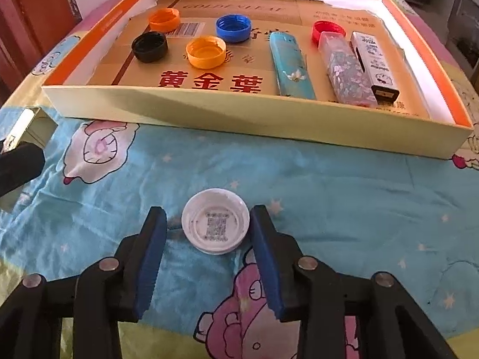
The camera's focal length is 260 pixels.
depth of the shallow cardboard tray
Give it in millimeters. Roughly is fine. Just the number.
144
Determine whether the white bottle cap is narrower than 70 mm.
Yes
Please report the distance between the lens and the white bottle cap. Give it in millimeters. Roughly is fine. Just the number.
121
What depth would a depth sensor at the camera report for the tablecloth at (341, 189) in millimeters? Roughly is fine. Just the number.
128
